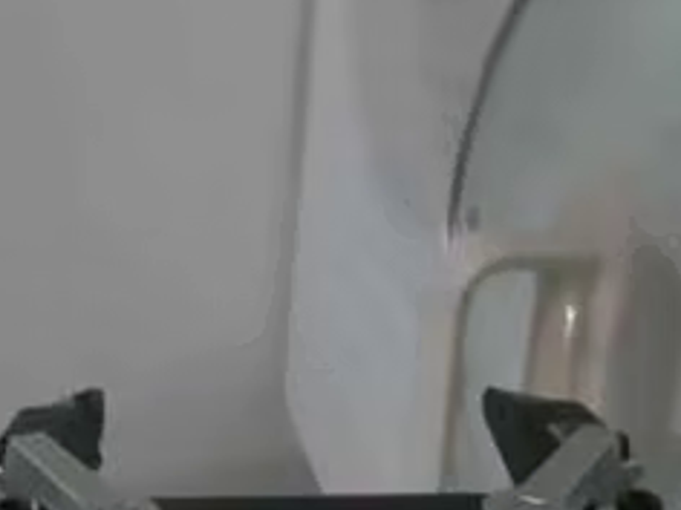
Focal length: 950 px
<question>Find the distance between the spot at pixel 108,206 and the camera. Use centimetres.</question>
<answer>approx. 63.4 centimetres</answer>
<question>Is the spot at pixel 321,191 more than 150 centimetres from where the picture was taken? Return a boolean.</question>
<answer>false</answer>
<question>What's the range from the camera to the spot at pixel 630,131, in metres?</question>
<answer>approx. 0.282 metres</answer>
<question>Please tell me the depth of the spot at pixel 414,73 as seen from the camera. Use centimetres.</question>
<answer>approx. 44.3 centimetres</answer>
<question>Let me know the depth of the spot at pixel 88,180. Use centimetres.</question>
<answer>approx. 62.4 centimetres</answer>
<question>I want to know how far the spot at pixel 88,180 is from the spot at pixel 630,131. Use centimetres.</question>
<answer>approx. 42.6 centimetres</answer>
